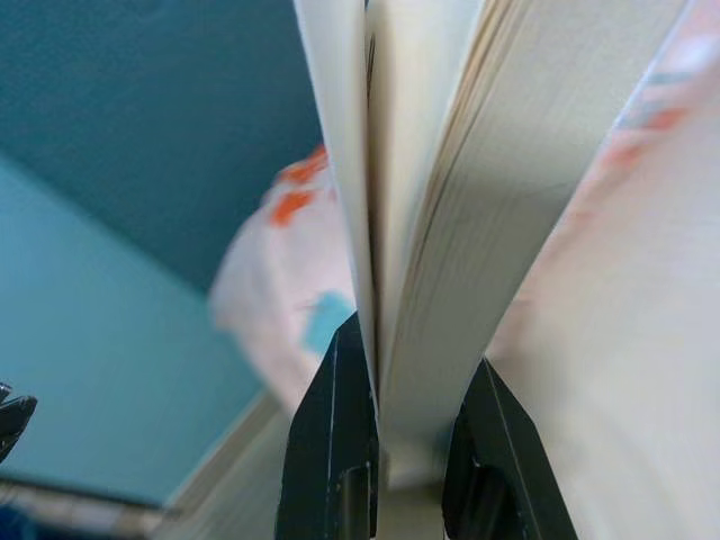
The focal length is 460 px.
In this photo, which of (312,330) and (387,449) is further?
(312,330)

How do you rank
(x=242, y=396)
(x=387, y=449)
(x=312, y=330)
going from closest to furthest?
(x=387, y=449)
(x=312, y=330)
(x=242, y=396)

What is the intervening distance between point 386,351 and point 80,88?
586 millimetres

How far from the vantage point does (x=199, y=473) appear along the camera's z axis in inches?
36.44

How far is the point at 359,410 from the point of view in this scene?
67mm

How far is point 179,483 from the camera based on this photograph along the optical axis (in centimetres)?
90.6

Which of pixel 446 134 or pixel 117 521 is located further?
pixel 117 521

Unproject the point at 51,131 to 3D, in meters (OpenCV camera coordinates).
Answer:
(-0.343, -0.149, 0.510)

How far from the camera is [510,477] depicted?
6.3 cm

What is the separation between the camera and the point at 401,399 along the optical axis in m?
0.065

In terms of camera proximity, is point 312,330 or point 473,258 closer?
point 473,258

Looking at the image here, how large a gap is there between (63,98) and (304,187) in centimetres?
28.7

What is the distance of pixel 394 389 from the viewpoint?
0.210ft

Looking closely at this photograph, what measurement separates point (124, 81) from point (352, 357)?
0.576 m

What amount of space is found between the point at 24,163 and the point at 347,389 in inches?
23.32

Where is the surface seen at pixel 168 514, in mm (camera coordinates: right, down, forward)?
(-418, 546, 1000)

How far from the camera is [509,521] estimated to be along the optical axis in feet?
0.203

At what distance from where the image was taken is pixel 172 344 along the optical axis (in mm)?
802

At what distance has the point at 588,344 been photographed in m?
0.339

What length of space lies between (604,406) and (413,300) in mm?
307

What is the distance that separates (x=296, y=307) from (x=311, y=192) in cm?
13.3

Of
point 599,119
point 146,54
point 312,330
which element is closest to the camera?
point 599,119

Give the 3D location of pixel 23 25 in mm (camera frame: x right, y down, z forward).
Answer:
(-338, -241, 464)
